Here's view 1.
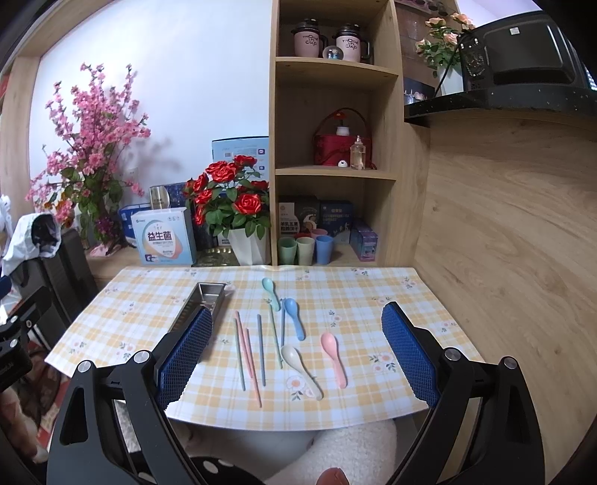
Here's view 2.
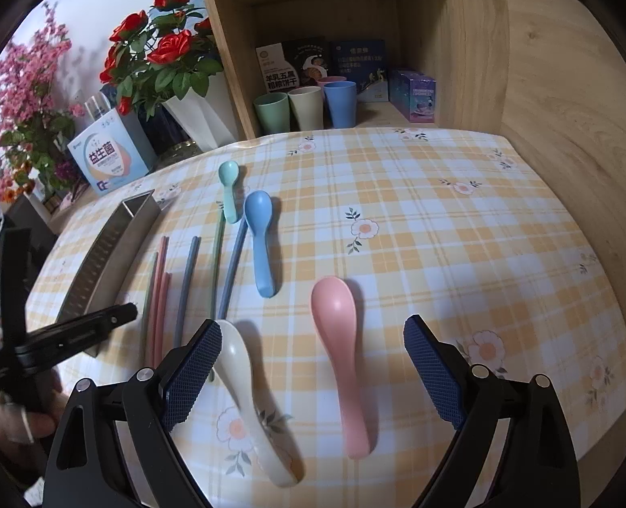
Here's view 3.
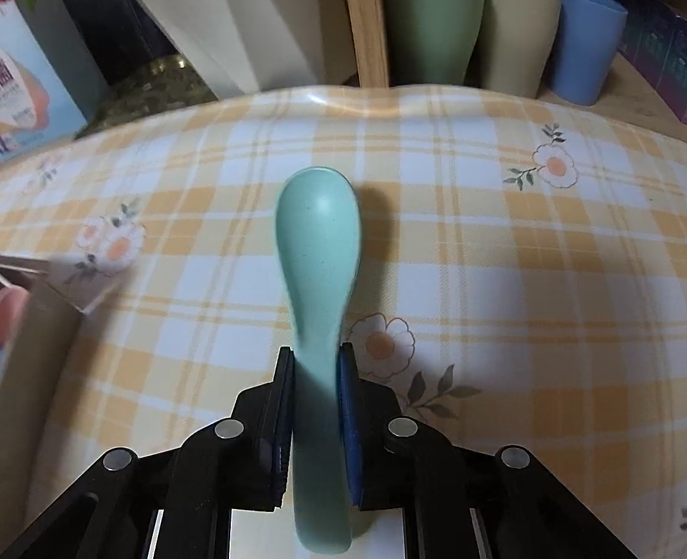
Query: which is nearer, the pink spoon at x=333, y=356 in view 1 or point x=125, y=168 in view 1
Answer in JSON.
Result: {"value": "pink spoon at x=333, y=356 in view 1"}
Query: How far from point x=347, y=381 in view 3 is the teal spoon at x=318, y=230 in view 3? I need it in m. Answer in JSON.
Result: {"value_m": 0.072}
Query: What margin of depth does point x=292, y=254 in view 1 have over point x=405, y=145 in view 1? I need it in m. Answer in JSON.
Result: {"value_m": 0.190}
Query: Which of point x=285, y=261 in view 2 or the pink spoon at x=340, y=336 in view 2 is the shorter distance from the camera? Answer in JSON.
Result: {"value": "pink spoon at x=340, y=336 in view 2"}
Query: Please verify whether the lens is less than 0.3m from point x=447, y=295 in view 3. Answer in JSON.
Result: {"value": true}
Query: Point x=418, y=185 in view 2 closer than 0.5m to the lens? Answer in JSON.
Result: {"value": true}
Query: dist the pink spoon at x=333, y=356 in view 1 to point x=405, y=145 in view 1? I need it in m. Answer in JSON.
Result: {"value_m": 0.678}
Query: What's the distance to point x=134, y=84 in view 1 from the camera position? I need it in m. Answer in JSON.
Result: {"value_m": 0.783}
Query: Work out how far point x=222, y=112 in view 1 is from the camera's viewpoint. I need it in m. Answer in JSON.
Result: {"value_m": 0.915}
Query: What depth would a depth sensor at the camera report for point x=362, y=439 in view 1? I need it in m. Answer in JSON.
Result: {"value_m": 0.274}
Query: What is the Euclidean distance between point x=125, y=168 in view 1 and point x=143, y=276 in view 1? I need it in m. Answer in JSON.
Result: {"value_m": 0.698}
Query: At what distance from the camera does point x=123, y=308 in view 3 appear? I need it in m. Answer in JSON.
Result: {"value_m": 0.162}
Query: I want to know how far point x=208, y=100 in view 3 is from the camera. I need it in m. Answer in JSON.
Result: {"value_m": 0.311}
